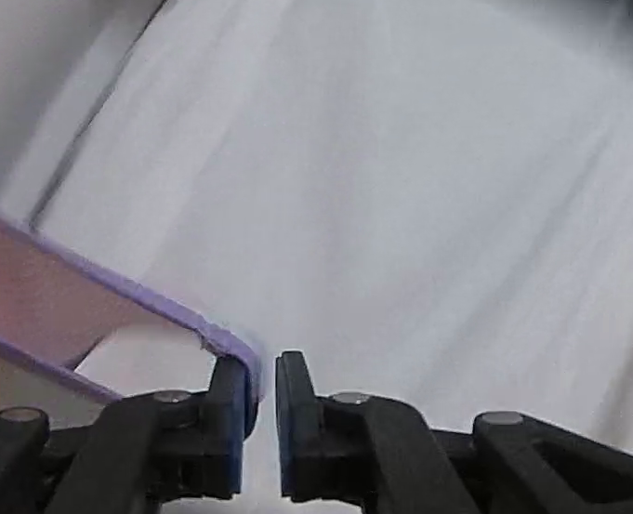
What depth would a depth sensor at the camera report for pixel (418, 197)? [centimeters]
Answer:
roughly 79.2 cm
please estimate depth for pixel (437, 464)
[centimeters]
Answer:
roughly 8.1 cm
What's the z-distance of pixel (225, 194) from the camera? [centimeters]
Answer:
roughly 78.9 cm
Let me check the distance from pixel (502, 169) to pixel (418, 197). [centimeters]
Answer:
roughly 10.6 cm
Tell me the distance from the viewpoint to pixel (507, 182). [centimeters]
Answer:
roughly 79.0 cm
If I'm looking through this camera, how far away is pixel (416, 246)? [centimeters]
Answer:
roughly 78.7 cm
distance from camera to pixel (437, 48)? [centimeters]
Answer:
roughly 81.0 cm
depth of pixel (502, 169)
[centimeters]
Answer:
roughly 79.3 cm
